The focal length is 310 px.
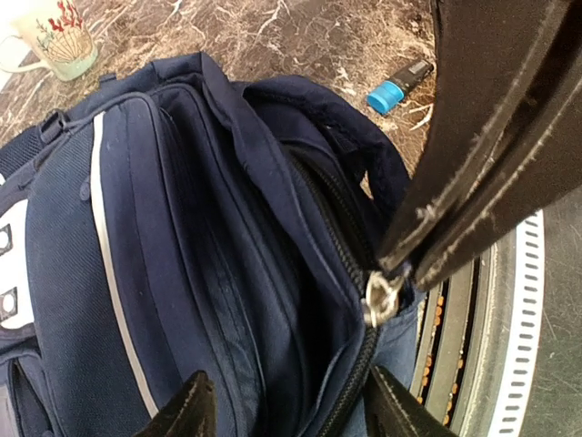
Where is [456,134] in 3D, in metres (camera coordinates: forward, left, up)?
(0.043, -0.028, 0.014)

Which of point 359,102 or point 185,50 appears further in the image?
point 185,50

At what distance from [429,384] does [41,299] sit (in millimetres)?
283

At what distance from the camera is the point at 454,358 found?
0.212m

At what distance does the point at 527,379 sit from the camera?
19.3 centimetres

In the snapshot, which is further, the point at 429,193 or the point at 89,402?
the point at 89,402

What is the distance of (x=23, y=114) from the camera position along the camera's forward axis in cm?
34.1

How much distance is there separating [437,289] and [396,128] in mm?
157

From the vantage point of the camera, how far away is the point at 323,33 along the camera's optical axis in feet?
1.111

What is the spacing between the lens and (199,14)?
372mm

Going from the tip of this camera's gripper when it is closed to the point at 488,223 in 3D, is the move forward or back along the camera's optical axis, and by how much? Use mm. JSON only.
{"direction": "back", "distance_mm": 45}

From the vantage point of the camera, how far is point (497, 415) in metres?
0.186

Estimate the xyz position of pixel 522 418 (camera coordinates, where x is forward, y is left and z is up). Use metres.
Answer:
(0.181, -0.214, -0.177)

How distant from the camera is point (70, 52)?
310mm

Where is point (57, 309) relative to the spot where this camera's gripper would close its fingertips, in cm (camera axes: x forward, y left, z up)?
(4.9, 13.1, 0.2)

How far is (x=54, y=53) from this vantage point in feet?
0.964

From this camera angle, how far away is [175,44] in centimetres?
35.0

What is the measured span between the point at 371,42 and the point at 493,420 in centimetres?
42.0

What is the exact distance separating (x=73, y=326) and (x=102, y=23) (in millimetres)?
510

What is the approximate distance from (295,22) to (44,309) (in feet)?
1.324

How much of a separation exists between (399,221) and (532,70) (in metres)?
0.039

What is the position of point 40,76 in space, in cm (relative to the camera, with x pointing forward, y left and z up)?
(36.8, 40.0, 23.7)

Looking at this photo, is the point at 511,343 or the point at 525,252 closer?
the point at 511,343

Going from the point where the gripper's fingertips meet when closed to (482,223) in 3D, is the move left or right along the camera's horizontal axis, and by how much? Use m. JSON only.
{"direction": "right", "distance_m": 0.034}

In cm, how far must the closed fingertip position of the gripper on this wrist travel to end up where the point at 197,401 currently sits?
3.1

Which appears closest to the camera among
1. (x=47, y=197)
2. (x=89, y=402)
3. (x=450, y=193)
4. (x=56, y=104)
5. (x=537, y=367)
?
(x=450, y=193)

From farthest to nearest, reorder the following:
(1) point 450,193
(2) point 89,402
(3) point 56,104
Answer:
(3) point 56,104
(2) point 89,402
(1) point 450,193
